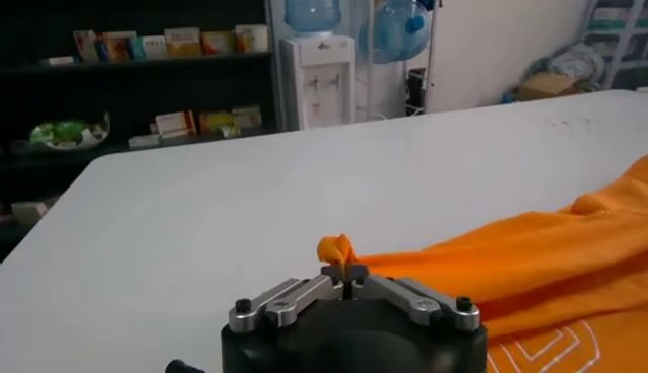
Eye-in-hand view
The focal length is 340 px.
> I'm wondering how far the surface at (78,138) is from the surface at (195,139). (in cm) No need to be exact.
48 cm
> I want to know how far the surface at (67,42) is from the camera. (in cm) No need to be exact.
147 cm
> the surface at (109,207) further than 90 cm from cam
No
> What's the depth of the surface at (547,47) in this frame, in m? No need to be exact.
2.19 m
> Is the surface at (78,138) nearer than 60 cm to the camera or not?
No
